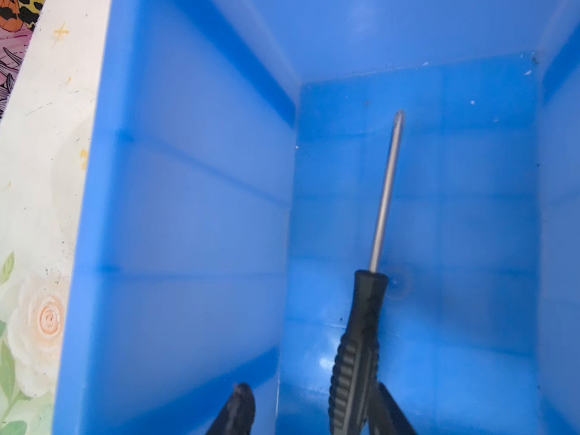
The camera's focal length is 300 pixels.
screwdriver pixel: (365, 299)
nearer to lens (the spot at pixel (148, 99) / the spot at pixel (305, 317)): the spot at pixel (148, 99)
